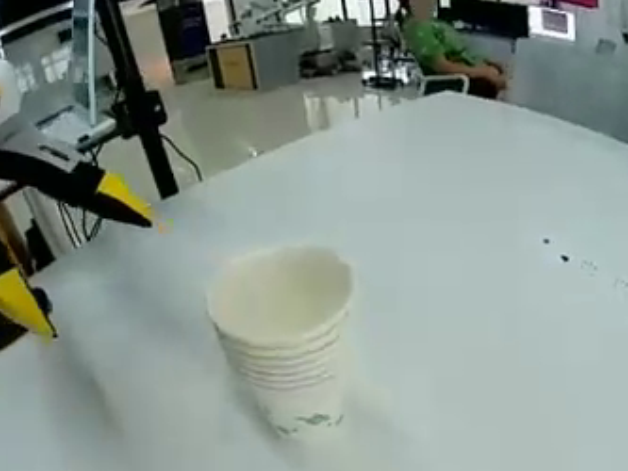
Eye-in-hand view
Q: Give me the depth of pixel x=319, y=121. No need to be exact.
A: 3.45 m
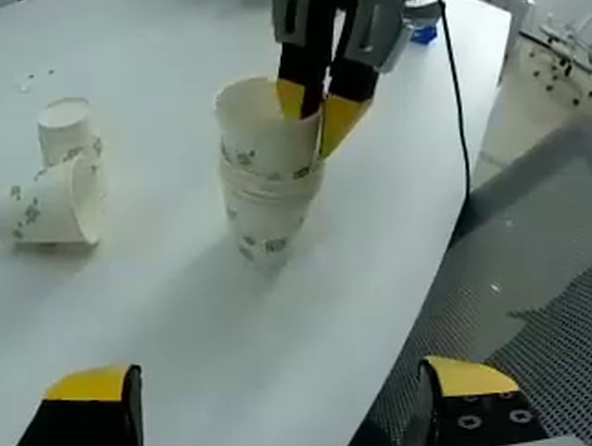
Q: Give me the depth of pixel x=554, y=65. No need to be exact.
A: 3.47 m
